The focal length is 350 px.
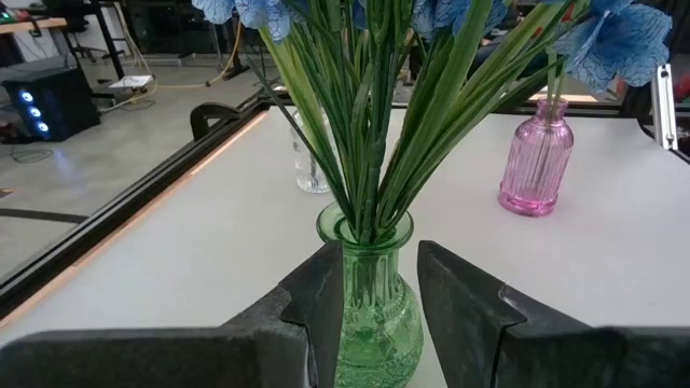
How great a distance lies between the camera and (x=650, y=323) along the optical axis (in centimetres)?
28.2

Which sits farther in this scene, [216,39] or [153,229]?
[216,39]

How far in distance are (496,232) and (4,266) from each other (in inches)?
86.31

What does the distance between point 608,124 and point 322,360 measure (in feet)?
2.465

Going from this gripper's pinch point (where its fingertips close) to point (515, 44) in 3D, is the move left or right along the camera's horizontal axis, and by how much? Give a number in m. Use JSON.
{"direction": "right", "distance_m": 0.048}

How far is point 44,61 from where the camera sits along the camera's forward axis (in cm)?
297.0

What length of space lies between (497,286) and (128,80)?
4488mm

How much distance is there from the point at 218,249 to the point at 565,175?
1.524 ft

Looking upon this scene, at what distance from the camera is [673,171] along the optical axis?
48.4 cm

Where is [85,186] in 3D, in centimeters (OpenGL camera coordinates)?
(-170.6, 6.8, -224.5)

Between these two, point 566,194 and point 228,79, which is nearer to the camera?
point 566,194

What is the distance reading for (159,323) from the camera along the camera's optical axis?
295 millimetres

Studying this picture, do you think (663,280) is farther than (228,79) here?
No

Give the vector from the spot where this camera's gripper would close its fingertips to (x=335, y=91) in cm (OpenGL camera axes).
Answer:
(-1.5, 6.4, -3.8)

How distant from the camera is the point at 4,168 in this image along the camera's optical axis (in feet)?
8.168

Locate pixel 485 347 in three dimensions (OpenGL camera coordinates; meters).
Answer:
(0.025, -0.028, -0.064)

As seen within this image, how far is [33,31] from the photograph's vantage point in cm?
286.6

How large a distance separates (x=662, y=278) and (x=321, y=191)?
36.8 cm

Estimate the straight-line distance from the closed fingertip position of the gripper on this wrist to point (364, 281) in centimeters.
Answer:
7.3

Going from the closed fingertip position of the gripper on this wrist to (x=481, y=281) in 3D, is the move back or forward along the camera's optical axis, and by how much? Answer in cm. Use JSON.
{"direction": "back", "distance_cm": 3.3}

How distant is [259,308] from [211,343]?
3.0 centimetres

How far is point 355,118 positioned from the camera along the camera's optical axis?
0.483ft

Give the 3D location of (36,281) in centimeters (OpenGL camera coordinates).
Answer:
(-30.2, -8.2, -33.4)

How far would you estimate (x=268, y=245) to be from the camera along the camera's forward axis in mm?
378

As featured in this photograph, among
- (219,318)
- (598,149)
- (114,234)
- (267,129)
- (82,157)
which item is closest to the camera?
(219,318)

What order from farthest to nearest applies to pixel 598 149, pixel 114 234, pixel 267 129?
pixel 267 129 → pixel 598 149 → pixel 114 234

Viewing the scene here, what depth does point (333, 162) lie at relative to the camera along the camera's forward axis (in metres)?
0.162
